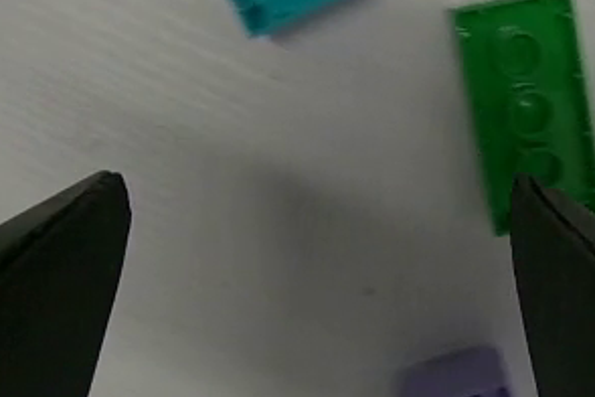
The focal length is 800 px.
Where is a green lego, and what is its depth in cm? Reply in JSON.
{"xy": [519, 41], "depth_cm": 21.0}
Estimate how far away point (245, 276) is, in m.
0.237
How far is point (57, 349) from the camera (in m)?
0.114
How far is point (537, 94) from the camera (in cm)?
21.2
